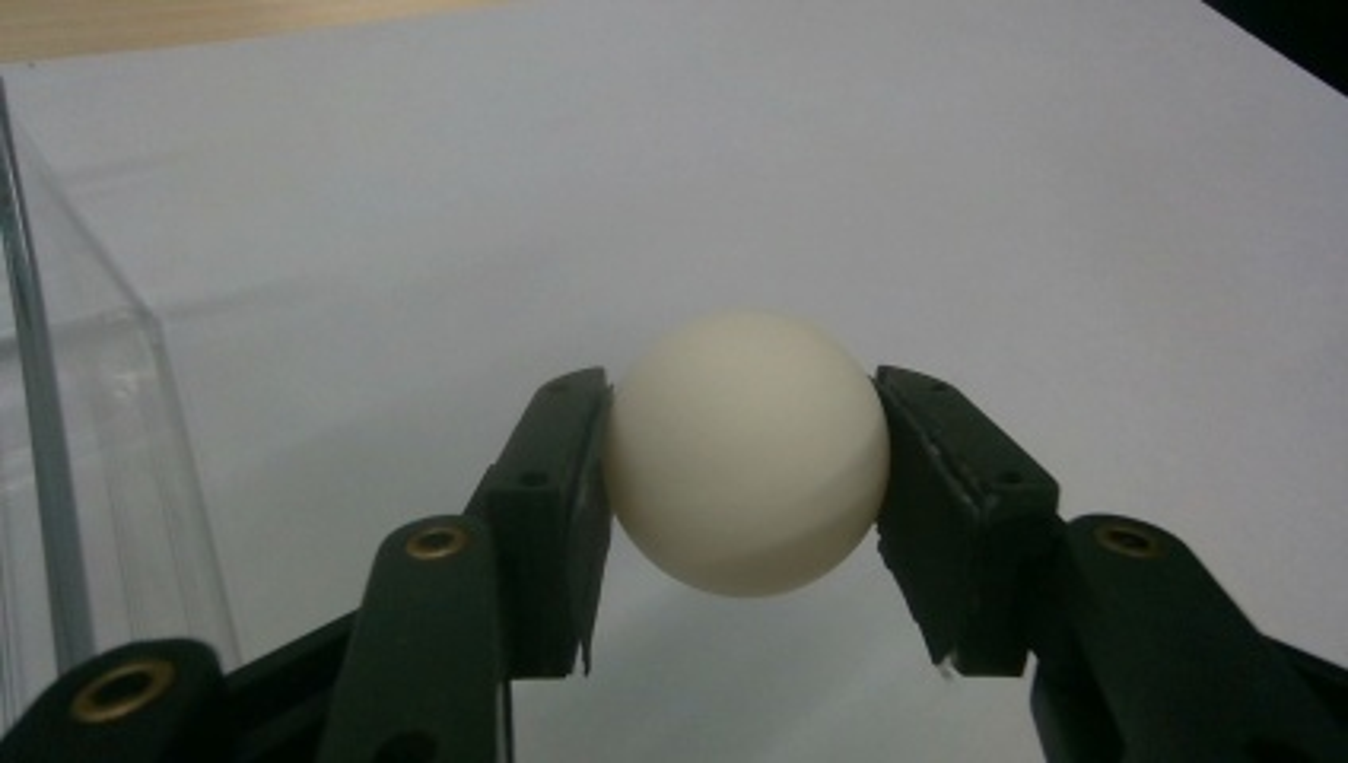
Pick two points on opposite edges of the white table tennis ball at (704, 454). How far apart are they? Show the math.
True size ≈ 3.5 cm
Edges: (605, 454), (888, 454)
Size in the image = 888 − 605 = 283 px
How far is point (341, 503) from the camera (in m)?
0.17
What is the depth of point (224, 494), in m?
0.17
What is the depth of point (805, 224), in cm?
25.7
